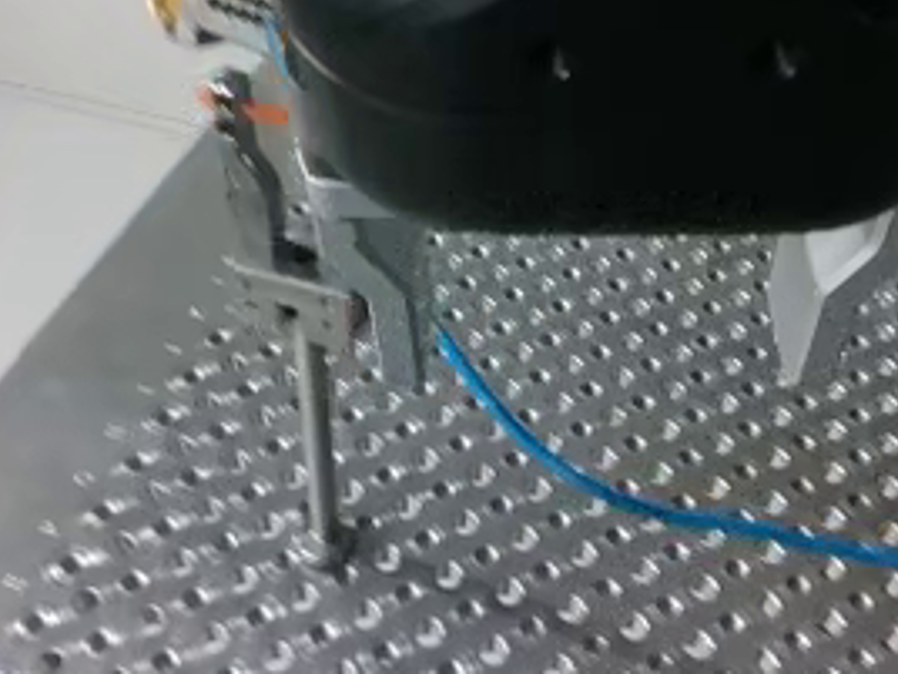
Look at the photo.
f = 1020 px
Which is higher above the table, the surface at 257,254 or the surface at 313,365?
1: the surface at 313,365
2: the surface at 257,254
2: the surface at 257,254
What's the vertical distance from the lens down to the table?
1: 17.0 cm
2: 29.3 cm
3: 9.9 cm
2: 29.3 cm
